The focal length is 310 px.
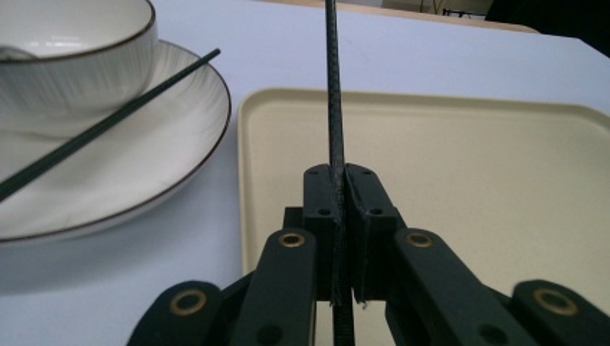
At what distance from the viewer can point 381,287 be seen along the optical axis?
0.079 m

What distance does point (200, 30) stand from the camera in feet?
1.059

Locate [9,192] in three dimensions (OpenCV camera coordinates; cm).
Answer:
(-12.3, 0.8, 12.9)

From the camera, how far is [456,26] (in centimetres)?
46.8

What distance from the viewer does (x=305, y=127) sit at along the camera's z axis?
241mm

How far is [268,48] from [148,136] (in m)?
0.172

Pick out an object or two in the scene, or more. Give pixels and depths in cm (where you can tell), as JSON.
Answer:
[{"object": "held chopstick", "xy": [331, 87]}, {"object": "bowl", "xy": [78, 49]}, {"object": "plate", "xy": [179, 144], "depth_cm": 19.9}]

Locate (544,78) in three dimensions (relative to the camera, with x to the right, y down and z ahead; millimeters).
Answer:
(301, -119, 390)

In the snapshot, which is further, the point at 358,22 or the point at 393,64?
the point at 358,22

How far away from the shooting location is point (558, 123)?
313mm

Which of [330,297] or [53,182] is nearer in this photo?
[330,297]

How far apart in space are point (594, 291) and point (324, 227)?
205 mm

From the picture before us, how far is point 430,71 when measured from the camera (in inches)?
13.72

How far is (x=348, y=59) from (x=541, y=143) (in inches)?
7.86

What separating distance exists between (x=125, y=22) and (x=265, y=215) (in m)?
0.152

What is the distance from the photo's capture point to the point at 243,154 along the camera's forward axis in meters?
0.200

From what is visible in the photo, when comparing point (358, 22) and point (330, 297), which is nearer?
point (330, 297)

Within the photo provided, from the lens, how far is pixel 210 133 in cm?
19.7
